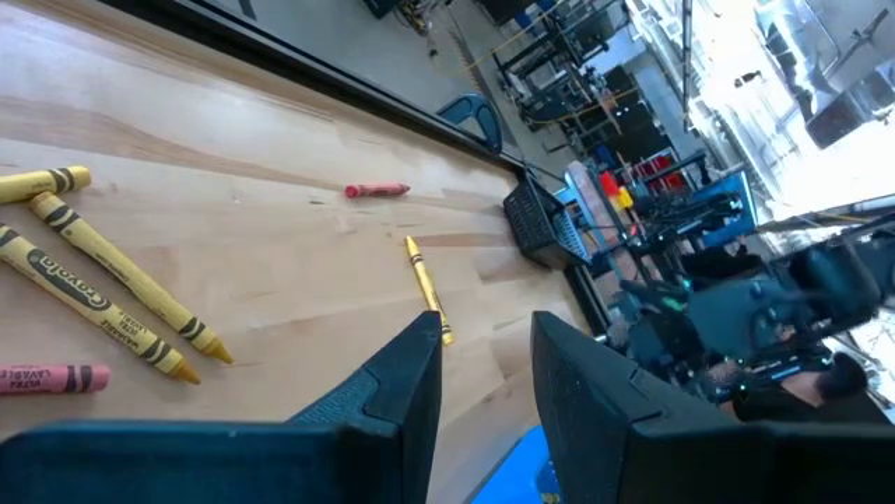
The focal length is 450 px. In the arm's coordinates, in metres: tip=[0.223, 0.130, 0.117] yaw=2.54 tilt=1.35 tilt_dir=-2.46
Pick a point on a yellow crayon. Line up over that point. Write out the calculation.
Yellow crayon: pixel (51, 209)
Where the gripper would land: (184, 485)
Offset right in the image ≈ -0.091 m
Offset up in the image ≈ 0.066 m
Image right, in the arm's axes = (cos(yaw), sin(yaw)) = (cos(2.54), sin(2.54)) = (-0.824, 0.566)
Image up, in the arm's axes = (-sin(yaw), cos(yaw)) = (-0.566, -0.824)
Move = offset right × image right + offset up × image up = -0.091 × (-0.824, 0.566) + 0.066 × (-0.566, -0.824) = (0.038, -0.106) m
Target = tip + move = (0.223, 0.130) + (0.038, -0.106) = (0.261, 0.024) m
Distance to move = √(0.038² + (-0.106)²) = 0.113 m
Lined up before the move (within 0.02 m)? 0.113 ≥ 0.02, so no
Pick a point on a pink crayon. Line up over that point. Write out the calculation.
Pink crayon: pixel (25, 378)
Where the gripper would land: (184, 485)
Offset right in the image ≈ -0.062 m
Offset up in the image ≈ 0.009 m
Image right, in the arm's axes = (cos(yaw), sin(yaw)) = (cos(2.54), sin(2.54)) = (-0.824, 0.566)
Image up, in the arm's axes = (-sin(yaw), cos(yaw)) = (-0.566, -0.824)
Move = offset right × image right + offset up × image up = -0.062 × (-0.824, 0.566) + 0.009 × (-0.566, -0.824) = (0.046, -0.043) m
Target = tip + move = (0.223, 0.130) + (0.046, -0.043) = (0.269, 0.087) m
Distance to move = √(0.046² + (-0.043)²) = 0.063 m
Lined up before the move (within 0.02 m)? 0.063 ≥ 0.02, so no
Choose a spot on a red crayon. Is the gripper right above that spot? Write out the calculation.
Red crayon: pixel (368, 189)
Where the gripper would land: (184, 485)
Offset right in the image ≈ 0.037 m
Offset up in the image ≈ 0.235 m
Image right, in the arm's axes = (cos(yaw), sin(yaw)) = (cos(2.54), sin(2.54)) = (-0.824, 0.566)
Image up, in the arm's axes = (-sin(yaw), cos(yaw)) = (-0.566, -0.824)
Move = offset right × image right + offset up × image up = 0.037 × (-0.824, 0.566) + 0.235 × (-0.566, -0.824) = (-0.163, -0.173) m
Target = tip + move = (0.223, 0.130) + (-0.163, -0.173) = (0.060, -0.043) m
Distance to move = √((-0.163)² + (-0.173)²) = 0.238 m
Lined up (within 0.02 m)? 0.238 ≥ 0.02, so no
